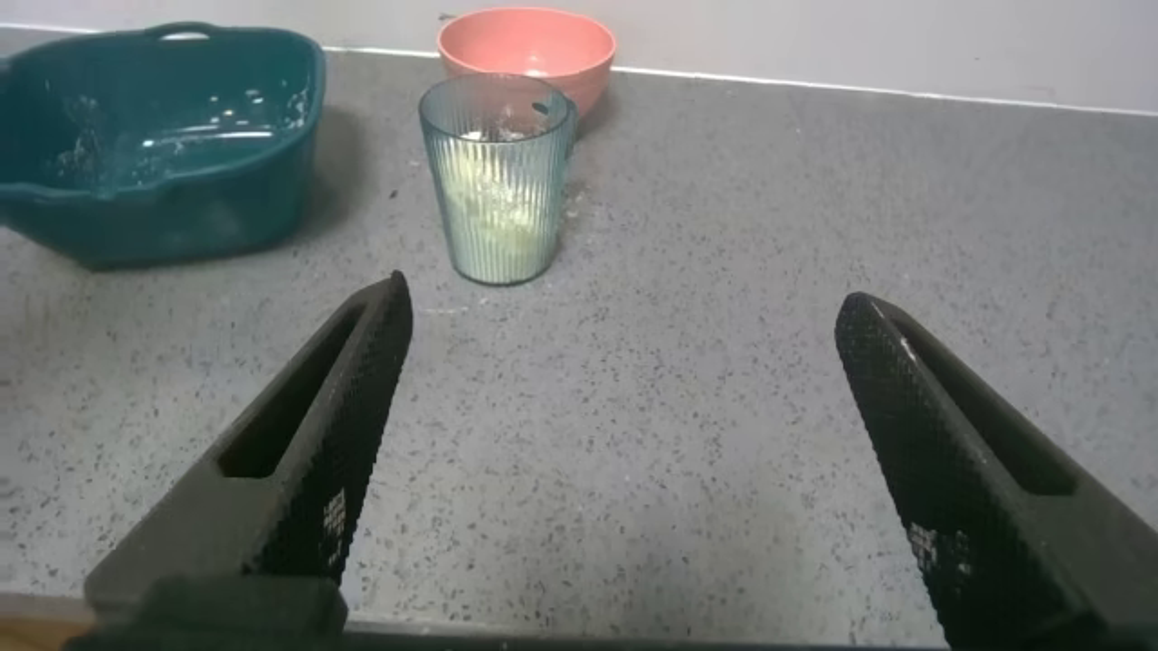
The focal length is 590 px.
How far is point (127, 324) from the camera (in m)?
0.345
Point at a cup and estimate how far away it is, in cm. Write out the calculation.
Location: (500, 118)
Opposite edges: (498, 75), (498, 284)
Span in pixels = 284 - 75 = 209 px
True span ≈ 13.3 cm
Distance = focal length * true span / span in pixels = 590 * 13.3 / 209 = 37.5 cm
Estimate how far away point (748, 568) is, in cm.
26.6
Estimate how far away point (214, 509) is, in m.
0.068
